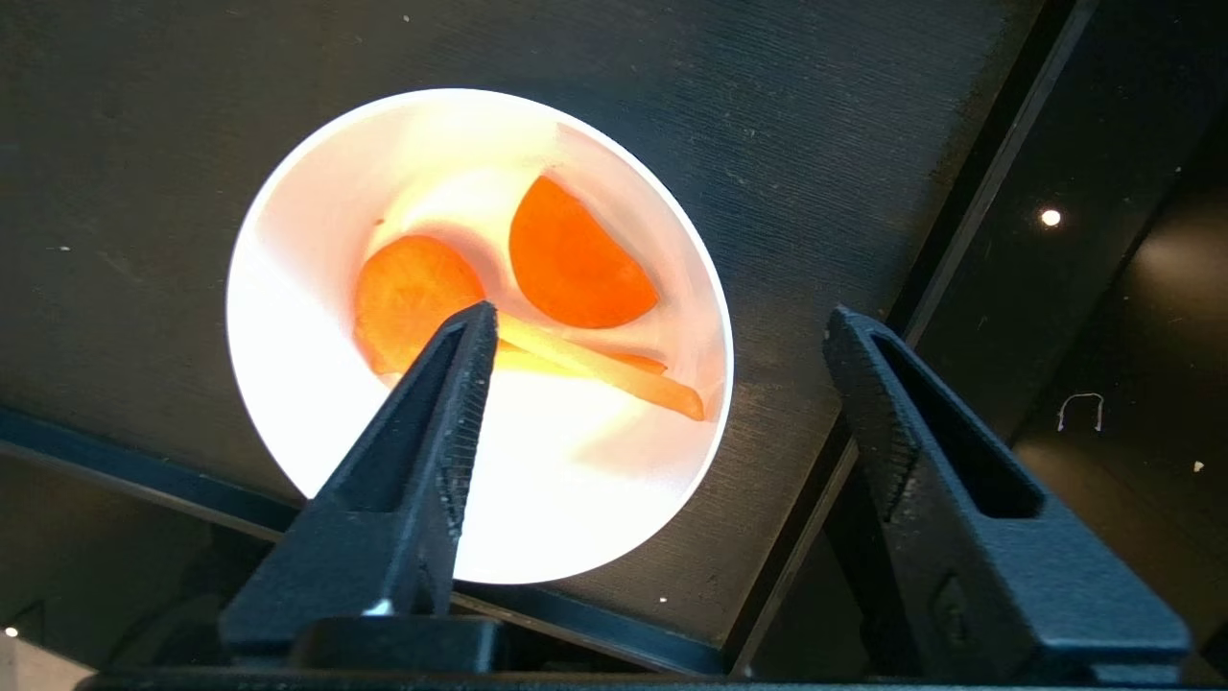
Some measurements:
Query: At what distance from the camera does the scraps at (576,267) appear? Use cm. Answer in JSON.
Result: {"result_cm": 18}
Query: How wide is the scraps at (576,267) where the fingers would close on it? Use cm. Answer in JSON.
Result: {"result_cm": 3}
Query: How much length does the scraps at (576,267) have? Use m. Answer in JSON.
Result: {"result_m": 0.04}
